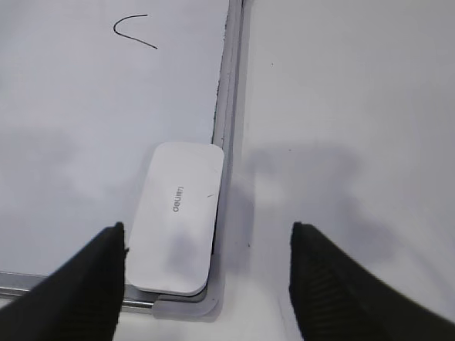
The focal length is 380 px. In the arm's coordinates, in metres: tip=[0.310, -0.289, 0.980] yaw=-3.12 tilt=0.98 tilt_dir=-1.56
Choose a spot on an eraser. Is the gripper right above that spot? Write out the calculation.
Eraser: pixel (176, 218)
Where the gripper would land: (199, 337)
Error right in the image: about -0.017 m
Error up in the image: about 0.079 m
Image right, in the arm's axes = (cos(yaw), sin(yaw)) = (cos(-3.12), sin(-3.12)) = (-1.000, -0.022)
Image up, in the arm's axes = (-sin(yaw), cos(yaw)) = (0.022, -1.000)
Move = error right * image right + error up * image up = -0.017 * (-1.000, -0.022) + 0.079 * (0.022, -1.000) = (0.019, -0.079) m
New position = tip + move = (0.310, -0.289) + (0.019, -0.079) = (0.329, -0.368) m
Length of the move = sqrt(0.019^2 + (-0.079)^2) = 0.081 m
Lined up (within 0.02 m)? 0.081 >= 0.02, so no
